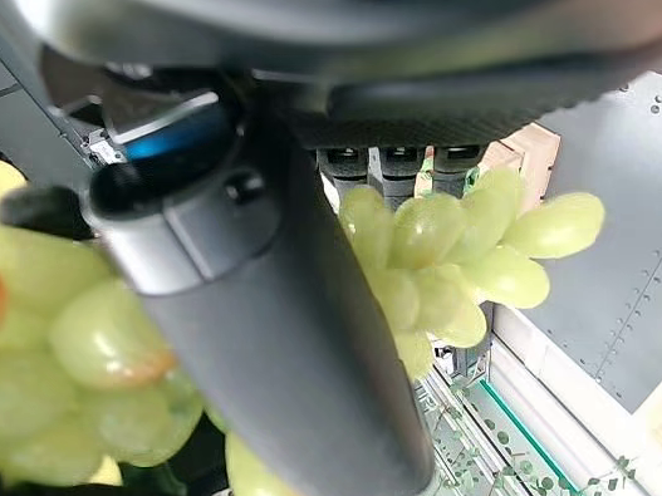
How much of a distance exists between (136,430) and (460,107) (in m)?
0.088

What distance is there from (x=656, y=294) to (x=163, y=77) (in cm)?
78.0

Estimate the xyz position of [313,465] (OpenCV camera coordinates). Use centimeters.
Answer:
(-0.3, 4.0, 7.0)

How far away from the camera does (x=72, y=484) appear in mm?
72

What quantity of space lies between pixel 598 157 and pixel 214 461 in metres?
0.677

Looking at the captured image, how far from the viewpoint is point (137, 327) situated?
0.078 metres

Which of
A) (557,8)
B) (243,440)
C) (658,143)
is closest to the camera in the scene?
(557,8)

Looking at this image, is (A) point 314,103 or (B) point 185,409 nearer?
(A) point 314,103

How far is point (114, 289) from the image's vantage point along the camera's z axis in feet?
0.269

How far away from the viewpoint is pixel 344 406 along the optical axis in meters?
0.066

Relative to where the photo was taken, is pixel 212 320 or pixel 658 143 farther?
pixel 658 143

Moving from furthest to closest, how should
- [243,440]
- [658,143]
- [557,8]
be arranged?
[658,143], [243,440], [557,8]

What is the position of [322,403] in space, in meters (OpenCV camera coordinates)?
(-0.001, 0.026, 0.064)

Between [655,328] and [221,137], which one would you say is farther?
[655,328]

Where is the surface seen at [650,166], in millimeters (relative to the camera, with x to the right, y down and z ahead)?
(441, -113, 508)

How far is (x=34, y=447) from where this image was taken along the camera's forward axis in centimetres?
7.1

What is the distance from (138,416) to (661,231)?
0.698 metres

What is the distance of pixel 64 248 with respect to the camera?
84mm

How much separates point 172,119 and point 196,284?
0.072ft

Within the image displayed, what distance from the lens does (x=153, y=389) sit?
0.083 metres

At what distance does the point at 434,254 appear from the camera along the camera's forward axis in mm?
104

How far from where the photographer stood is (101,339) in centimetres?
7.6

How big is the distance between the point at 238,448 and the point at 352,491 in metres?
0.026
